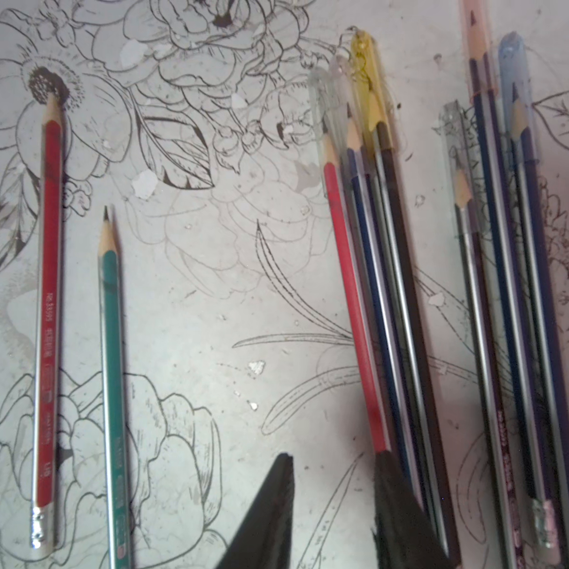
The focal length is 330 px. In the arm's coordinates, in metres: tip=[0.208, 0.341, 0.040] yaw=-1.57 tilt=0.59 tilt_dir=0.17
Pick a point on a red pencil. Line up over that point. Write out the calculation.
Red pencil: at (53, 134)
Going straight down, the gripper lands at: (342, 437)
Gap right in the picture ≈ -0.125 m
Gap up in the picture ≈ 0.117 m
Picture right, in the arm's axes = (cos(yaw), sin(yaw)) = (cos(-1.57), sin(-1.57)) = (0.001, -1.000)
Picture up, in the arm's axes = (-sin(yaw), cos(yaw)) = (1.000, 0.001)
Move = gap right × picture right + gap up × picture up = -0.125 × (0.001, -1.000) + 0.117 × (1.000, 0.001) = (0.117, 0.125) m
Target = tip + move = (0.208, 0.341) + (0.117, 0.125) = (0.325, 0.466) m
Distance to move = √(0.117² + 0.125²) = 0.171 m
Lined up before the move (within 0.02 m)? 0.171 ≥ 0.02, so no
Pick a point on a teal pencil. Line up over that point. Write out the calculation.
Teal pencil: at (108, 262)
Going straight down, the gripper lands at: (342, 437)
Gap right in the picture ≈ -0.096 m
Gap up in the picture ≈ 0.064 m
Picture right, in the arm's axes = (cos(yaw), sin(yaw)) = (cos(-1.57), sin(-1.57)) = (0.001, -1.000)
Picture up, in the arm's axes = (-sin(yaw), cos(yaw)) = (1.000, 0.001)
Move = gap right × picture right + gap up × picture up = -0.096 × (0.001, -1.000) + 0.064 × (1.000, 0.001) = (0.064, 0.096) m
Target = tip + move = (0.208, 0.341) + (0.064, 0.096) = (0.272, 0.437) m
Distance to move = √(0.064² + 0.096²) = 0.115 m
Lined up before the move (within 0.02 m)? 0.115 ≥ 0.02, so no
